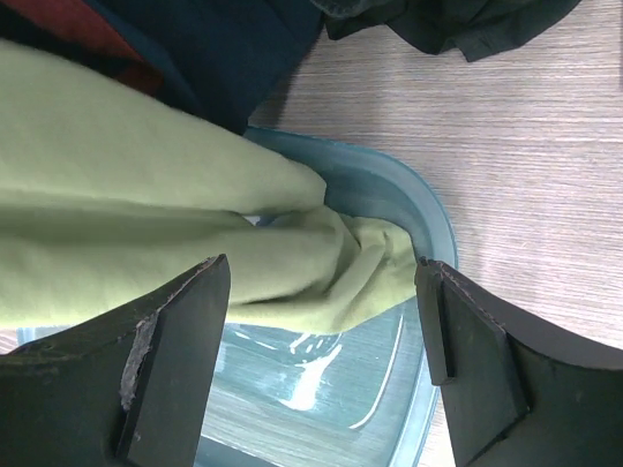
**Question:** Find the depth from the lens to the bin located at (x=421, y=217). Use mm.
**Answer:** about 267 millimetres

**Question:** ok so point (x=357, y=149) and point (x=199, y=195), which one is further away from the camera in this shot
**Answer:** point (x=357, y=149)

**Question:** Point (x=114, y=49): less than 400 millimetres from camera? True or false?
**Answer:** true

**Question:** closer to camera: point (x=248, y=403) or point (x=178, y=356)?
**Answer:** point (x=178, y=356)

